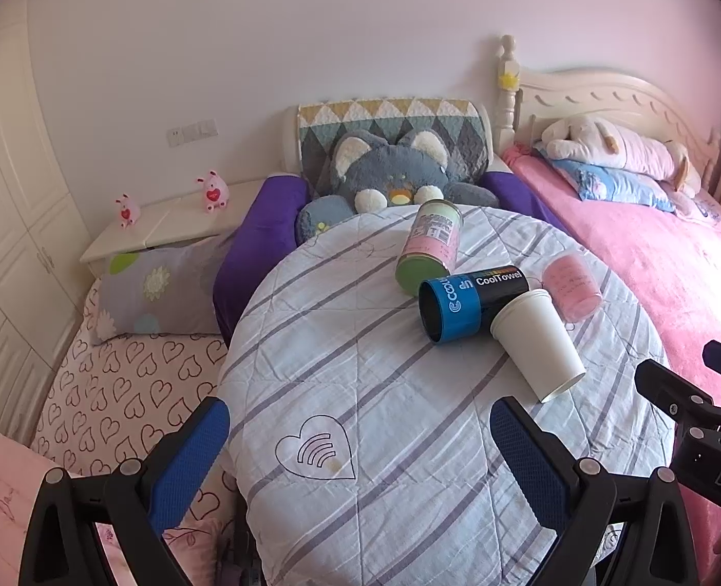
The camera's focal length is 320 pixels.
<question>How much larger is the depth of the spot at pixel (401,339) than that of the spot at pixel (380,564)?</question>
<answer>approximately 15.7cm</answer>
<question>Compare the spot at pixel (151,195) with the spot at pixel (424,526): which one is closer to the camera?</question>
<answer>the spot at pixel (424,526)</answer>
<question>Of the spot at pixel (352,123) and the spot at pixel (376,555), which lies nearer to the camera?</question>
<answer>the spot at pixel (376,555)</answer>
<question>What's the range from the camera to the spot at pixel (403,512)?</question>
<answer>approximately 20.1cm</answer>
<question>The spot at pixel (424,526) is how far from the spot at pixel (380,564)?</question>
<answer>approximately 4.6cm</answer>
